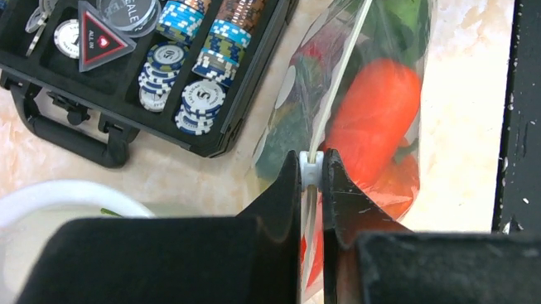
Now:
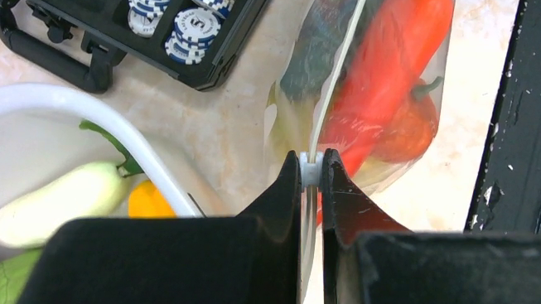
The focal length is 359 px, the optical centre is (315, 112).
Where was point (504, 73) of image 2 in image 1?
[506, 106]
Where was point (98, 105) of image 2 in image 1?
[112, 193]
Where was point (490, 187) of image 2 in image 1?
[507, 223]
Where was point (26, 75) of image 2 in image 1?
[49, 158]
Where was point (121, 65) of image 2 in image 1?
[136, 139]
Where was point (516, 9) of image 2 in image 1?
[509, 43]
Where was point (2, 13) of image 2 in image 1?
[25, 103]
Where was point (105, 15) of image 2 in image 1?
[118, 96]
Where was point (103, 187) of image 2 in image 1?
hidden
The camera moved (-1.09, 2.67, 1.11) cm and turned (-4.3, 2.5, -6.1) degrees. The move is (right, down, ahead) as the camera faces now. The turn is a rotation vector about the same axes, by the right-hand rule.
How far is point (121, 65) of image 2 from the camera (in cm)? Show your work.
Match in image 1: (136, 139)
Lens distortion: small
Without the rotation = (136, 139) rotated by (4.3, -2.5, 6.1) degrees = (116, 92)
Parallax in y = 92 − 65 = 27 px
Pixels from centre = 92 − 112 = -20 px
Depth = (focal length × move down − pixels from centre × move ahead) ÷ parallax = (359 × 2.67 − (-20) × 1.11) ÷ 27 = (958.53 − (-22.2)) ÷ 27 = 980.73 ÷ 27 = 36.3 cm
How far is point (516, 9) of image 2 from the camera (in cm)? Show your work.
Match in image 1: (509, 43)
Lens distortion: small
Without the rotation = (509, 43) rotated by (4.3, -2.5, 6.1) degrees = (500, 37)
Parallax in y = 37 − 9 = 28 px
Pixels from centre = 37 − 112 = -75 px
Depth = (focal length × move down − pixels from centre × move ahead) ÷ parallax = (359 × 2.67 − (-75) × 1.11) ÷ 28 = (958.53 − (-83.25)) ÷ 28 = 1041.78 ÷ 28 = 37.2 cm
